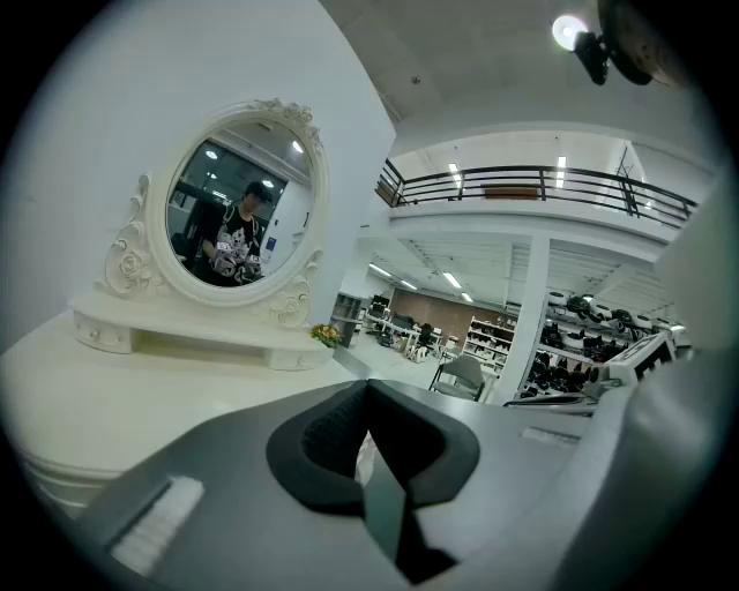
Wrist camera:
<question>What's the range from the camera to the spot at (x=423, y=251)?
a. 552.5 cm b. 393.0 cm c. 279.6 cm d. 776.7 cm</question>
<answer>b.</answer>
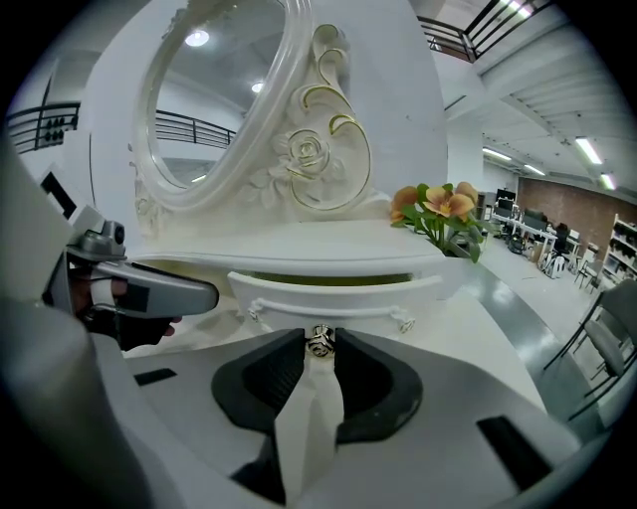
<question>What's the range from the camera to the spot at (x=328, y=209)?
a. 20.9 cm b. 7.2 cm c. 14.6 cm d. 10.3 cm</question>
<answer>a.</answer>
